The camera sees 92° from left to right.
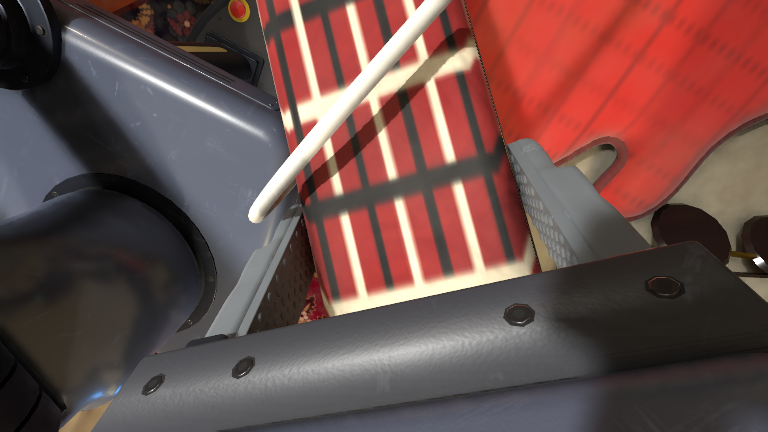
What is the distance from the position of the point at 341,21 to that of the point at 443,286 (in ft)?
0.338

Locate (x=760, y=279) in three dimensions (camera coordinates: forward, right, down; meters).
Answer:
(0.291, 0.295, 0.050)

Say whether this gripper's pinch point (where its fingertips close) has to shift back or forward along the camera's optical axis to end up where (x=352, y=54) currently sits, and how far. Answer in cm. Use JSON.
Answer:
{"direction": "back", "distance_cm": 1.9}

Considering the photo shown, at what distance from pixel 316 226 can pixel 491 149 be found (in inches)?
2.68

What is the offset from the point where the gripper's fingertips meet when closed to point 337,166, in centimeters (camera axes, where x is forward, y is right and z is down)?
(-2.0, -2.7, -0.9)

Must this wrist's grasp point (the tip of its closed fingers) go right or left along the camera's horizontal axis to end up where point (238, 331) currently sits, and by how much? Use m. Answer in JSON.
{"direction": "left", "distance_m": 0.050}

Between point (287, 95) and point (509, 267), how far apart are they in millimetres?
103

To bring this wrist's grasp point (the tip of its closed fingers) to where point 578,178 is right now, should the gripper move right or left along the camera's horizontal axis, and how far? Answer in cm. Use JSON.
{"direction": "right", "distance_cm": 4.5}

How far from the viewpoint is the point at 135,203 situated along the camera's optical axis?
291 mm

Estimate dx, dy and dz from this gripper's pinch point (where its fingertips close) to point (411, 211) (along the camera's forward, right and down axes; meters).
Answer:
(-0.027, -0.001, 0.007)

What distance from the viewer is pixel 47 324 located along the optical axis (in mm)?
225

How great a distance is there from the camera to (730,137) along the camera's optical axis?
252mm

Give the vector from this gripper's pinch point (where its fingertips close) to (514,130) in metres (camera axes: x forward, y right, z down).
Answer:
(0.083, 0.074, -0.046)

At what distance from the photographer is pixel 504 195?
12.4 centimetres

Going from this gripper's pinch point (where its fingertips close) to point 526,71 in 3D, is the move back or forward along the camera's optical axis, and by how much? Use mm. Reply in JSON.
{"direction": "forward", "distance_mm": 69}

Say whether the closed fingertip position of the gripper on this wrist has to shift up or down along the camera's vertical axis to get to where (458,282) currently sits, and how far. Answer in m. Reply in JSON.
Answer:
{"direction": "down", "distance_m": 0.031}

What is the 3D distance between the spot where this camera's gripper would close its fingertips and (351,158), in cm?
3.2

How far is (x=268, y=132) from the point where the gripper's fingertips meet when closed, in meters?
0.160

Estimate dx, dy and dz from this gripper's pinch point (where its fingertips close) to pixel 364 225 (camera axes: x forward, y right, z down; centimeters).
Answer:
(-2.3, -1.7, 1.2)

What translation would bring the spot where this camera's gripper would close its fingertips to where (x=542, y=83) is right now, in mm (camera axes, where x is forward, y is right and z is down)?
(70, 86, -72)
